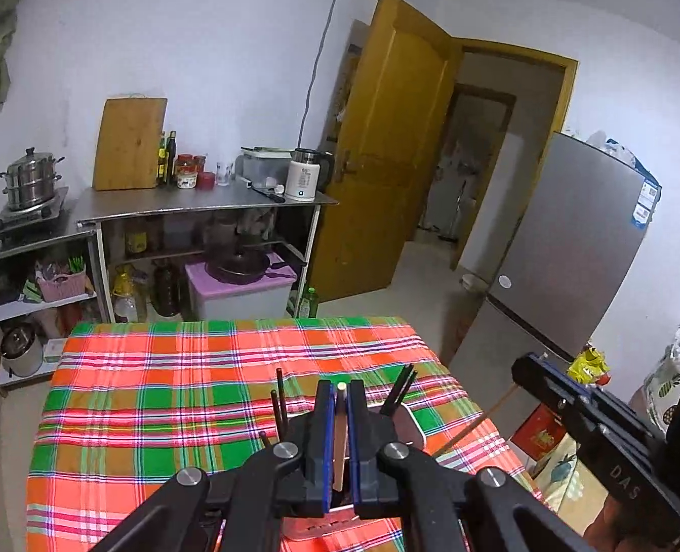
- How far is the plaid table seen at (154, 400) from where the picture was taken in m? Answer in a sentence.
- The plaid table seen at (154, 400) is at a depth of 0.37 meters.
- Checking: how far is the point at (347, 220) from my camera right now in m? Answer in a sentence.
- The distance from the camera to the point at (347, 220) is 1.78 meters.
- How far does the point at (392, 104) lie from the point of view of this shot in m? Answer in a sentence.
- Along the camera's viewing axis, the point at (392, 104) is 1.54 meters out.
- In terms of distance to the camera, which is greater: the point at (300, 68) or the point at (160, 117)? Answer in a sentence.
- Between the point at (300, 68) and the point at (160, 117), the more distant from the lens is the point at (300, 68).
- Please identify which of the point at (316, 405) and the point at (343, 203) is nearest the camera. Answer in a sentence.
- Looking at the point at (316, 405) and the point at (343, 203), what sits nearer the lens is the point at (316, 405).
